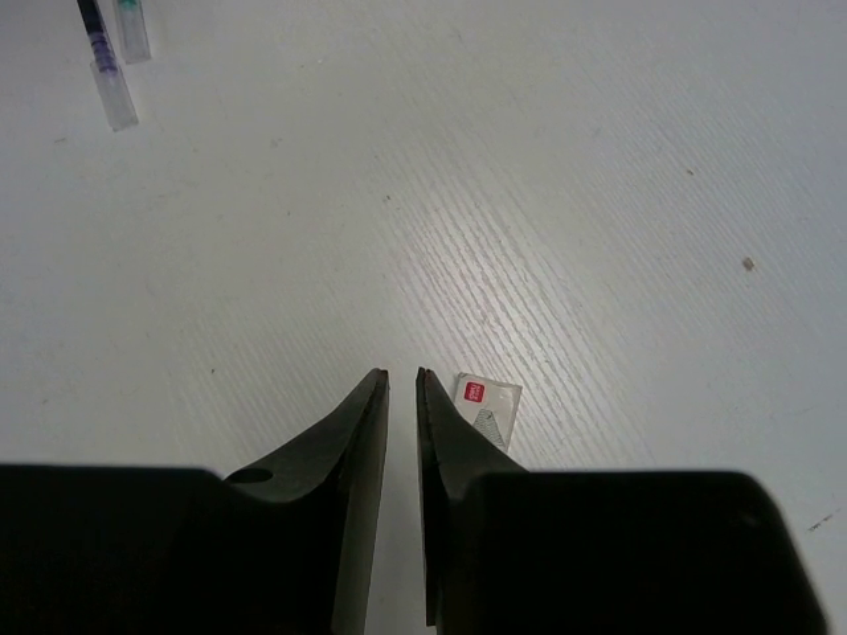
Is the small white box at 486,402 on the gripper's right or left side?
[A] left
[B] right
[B]
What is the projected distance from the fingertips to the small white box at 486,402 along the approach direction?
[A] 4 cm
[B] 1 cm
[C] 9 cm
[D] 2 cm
[A]
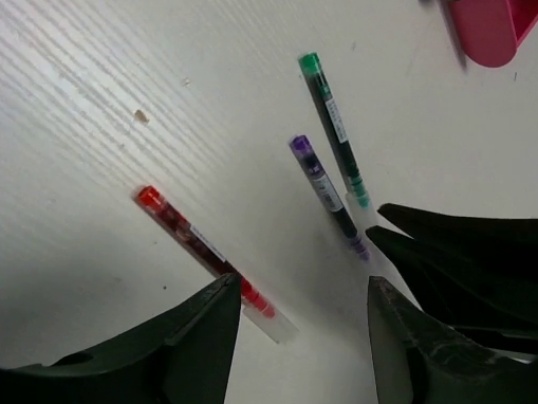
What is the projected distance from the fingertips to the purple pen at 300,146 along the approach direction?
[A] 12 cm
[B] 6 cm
[A]
